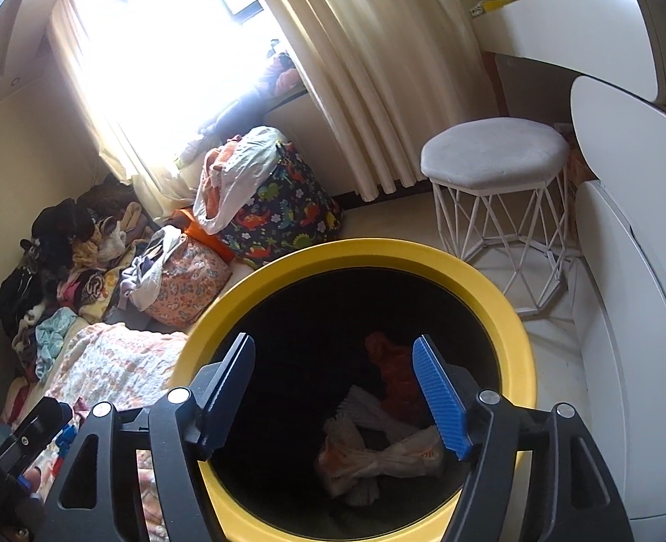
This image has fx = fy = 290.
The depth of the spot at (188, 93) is 143.9 cm.
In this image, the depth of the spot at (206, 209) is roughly 109.5 cm.
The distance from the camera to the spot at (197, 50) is 122.2 cm.
